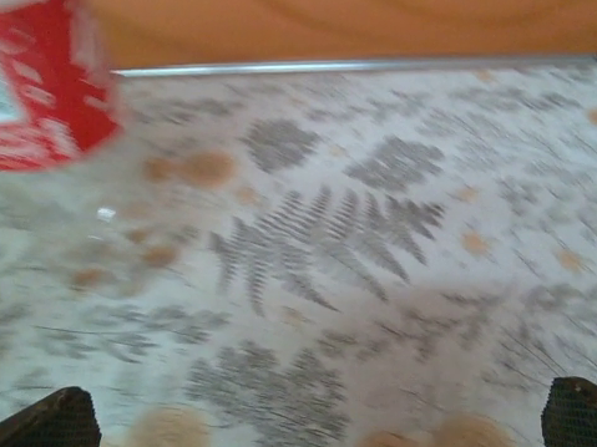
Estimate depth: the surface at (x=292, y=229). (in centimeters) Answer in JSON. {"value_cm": 31.6}
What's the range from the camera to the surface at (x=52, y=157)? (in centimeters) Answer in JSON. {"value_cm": 19.8}
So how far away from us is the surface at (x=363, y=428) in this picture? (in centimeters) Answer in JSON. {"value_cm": 22.9}
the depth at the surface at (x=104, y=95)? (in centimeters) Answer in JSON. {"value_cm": 20.2}
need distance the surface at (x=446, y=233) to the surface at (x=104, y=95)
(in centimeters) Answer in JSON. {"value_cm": 21.4}
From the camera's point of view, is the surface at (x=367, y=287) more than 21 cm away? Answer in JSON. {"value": true}
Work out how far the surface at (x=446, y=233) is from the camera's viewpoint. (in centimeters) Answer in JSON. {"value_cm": 31.0}
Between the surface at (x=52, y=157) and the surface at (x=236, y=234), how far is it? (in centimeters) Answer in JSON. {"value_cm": 13.5}
